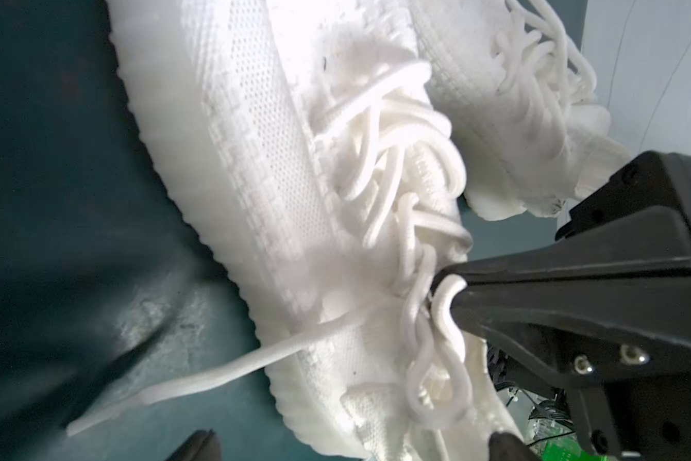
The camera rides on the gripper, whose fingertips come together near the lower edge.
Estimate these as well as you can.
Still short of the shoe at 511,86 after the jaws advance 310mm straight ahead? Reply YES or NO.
NO
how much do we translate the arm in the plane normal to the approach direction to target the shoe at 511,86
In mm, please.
right 80mm, up 81mm
